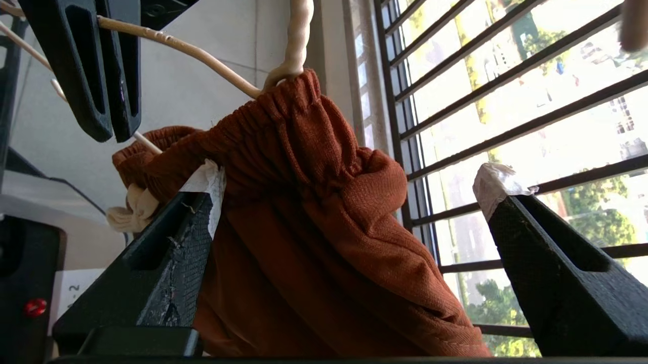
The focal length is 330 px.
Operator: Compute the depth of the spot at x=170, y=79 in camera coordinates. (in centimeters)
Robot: 107.6 centimeters.
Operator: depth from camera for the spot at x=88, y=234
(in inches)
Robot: 24.2 inches.
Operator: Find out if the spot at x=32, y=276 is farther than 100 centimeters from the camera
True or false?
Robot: False.
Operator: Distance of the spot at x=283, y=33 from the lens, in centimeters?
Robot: 136.5 centimeters.
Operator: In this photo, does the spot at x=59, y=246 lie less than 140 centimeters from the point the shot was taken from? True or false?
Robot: True.
